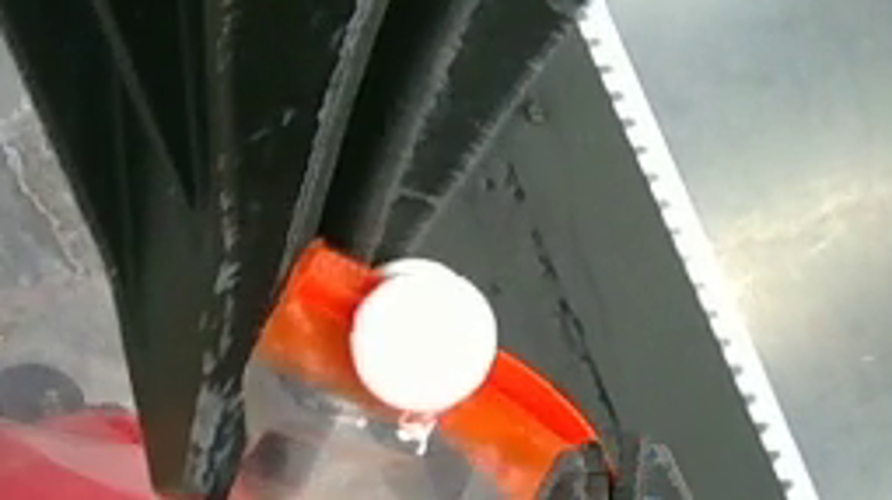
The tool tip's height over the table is 0.257 meters.
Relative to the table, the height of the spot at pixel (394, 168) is 0.258 meters.
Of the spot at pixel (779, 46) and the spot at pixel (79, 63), the spot at pixel (79, 63) is higher.
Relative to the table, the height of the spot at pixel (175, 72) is 0.247 meters.
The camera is 0.385 meters above the table.
